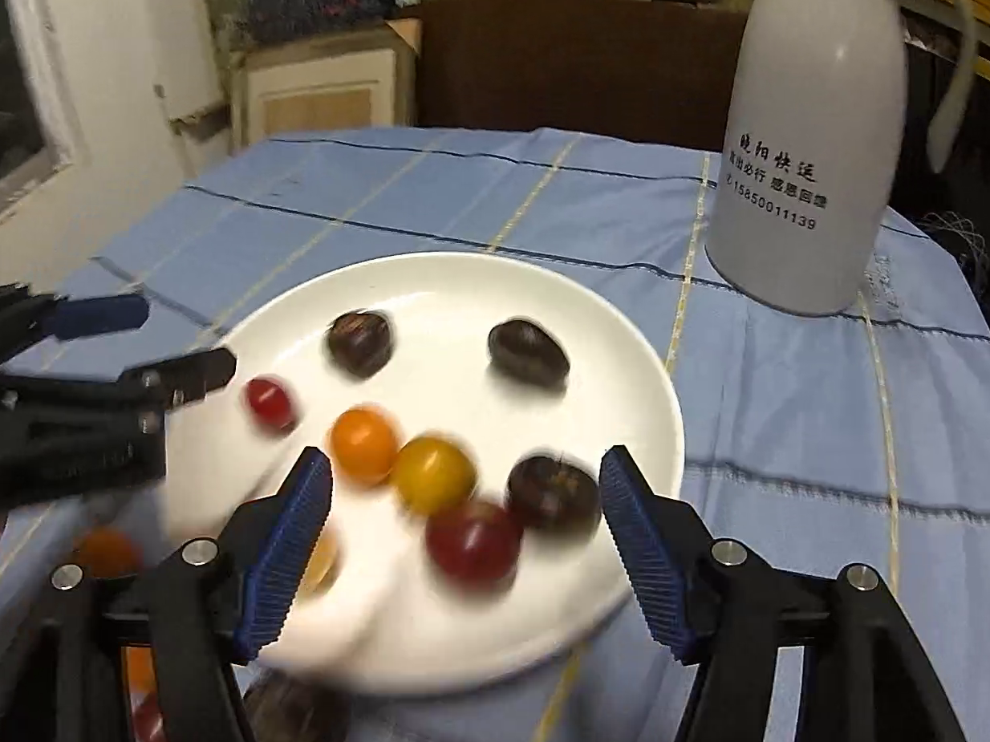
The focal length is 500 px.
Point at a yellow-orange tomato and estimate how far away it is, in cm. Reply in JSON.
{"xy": [364, 439], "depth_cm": 21.2}
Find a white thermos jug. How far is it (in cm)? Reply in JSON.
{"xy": [818, 91], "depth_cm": 21.6}
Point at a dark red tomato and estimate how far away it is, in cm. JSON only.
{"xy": [471, 540], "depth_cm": 16.6}
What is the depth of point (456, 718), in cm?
14.8
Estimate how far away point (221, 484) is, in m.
0.22
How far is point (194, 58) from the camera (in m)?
1.16
